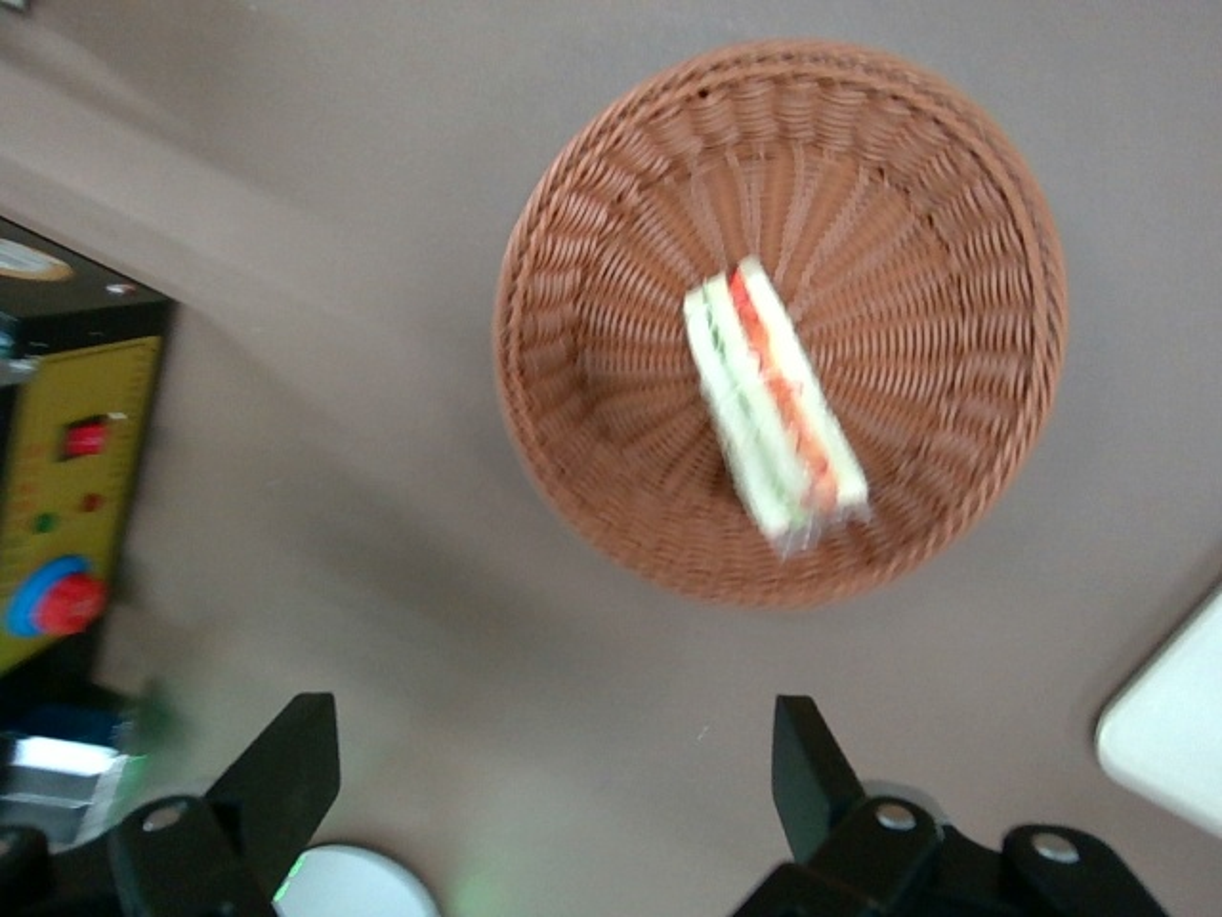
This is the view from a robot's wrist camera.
<question>Could you tell me whether the round reddish-brown basket near 575,251 would fit into a gap 0.67 metres wide? Answer yes or no. (Use "unknown" if it's out of view.)</question>
<answer>yes</answer>
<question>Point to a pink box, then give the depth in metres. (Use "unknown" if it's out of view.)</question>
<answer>unknown</answer>
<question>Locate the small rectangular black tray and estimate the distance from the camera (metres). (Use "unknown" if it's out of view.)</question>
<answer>unknown</answer>
<question>Give a pixel on the yellow-and-black control box, and its distance along the optical axis in metres. (Use "unknown" if it's out of view.)</question>
<answer>67,480, 0.448 metres</answer>
<question>Where in the image do you see a sandwich, and how far from the camera (in metres)? (Use "unknown" if it's out of view.)</question>
<answer>774,430, 0.353 metres</answer>
